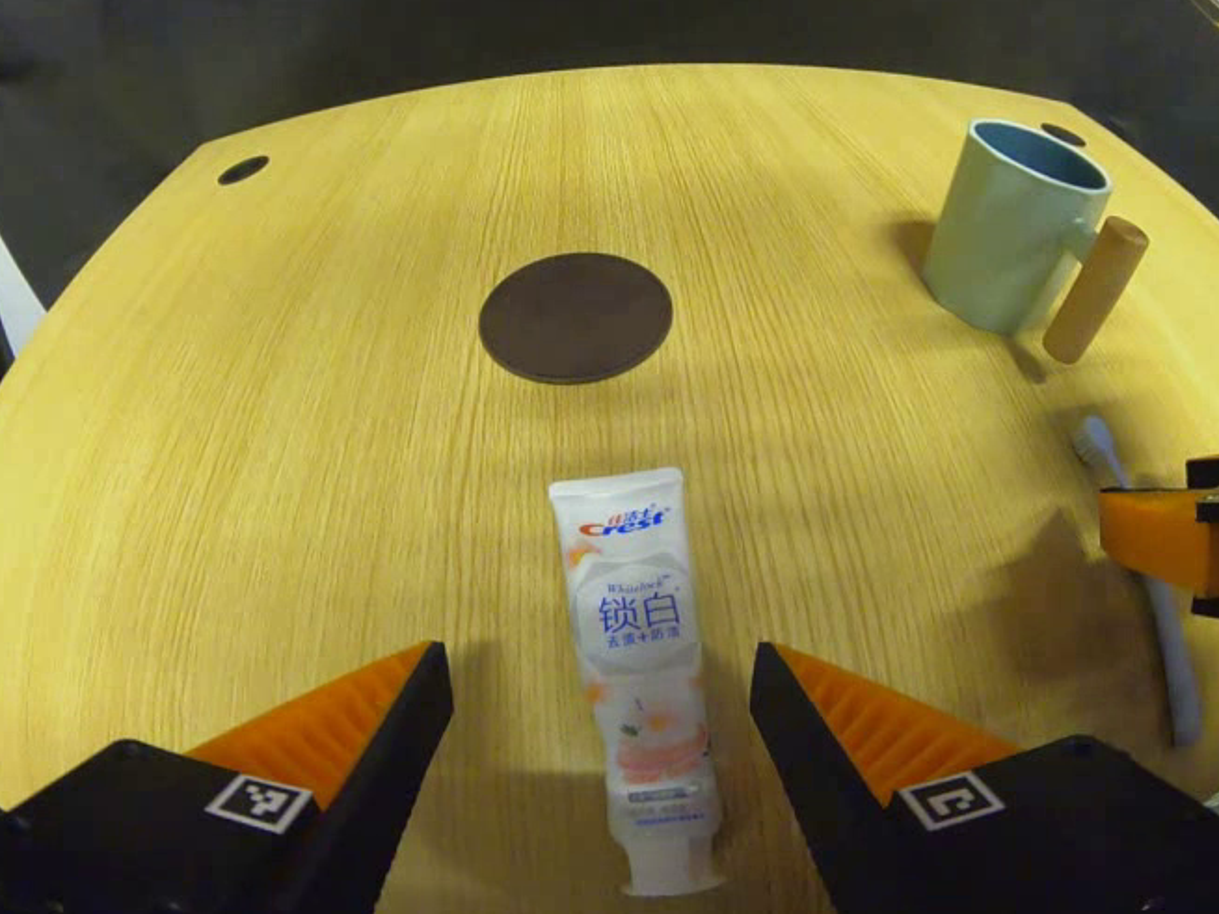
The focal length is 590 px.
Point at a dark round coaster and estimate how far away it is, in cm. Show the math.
Pixel: (577, 311)
Edge pixels: (481, 318), (670, 318)
Size in the image = 670 − 481 = 189 px
Physical size ≈ 9.3 cm
Distance from the camera = focal length × physical size / size in the image = 590 × 9.3 / 189 = 29.0 cm
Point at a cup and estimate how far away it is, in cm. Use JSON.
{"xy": [1024, 224], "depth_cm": 19.5}
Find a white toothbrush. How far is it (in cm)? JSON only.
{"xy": [1091, 438], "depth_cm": 19.5}
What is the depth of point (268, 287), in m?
0.338
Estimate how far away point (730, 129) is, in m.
0.434
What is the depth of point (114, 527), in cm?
21.9
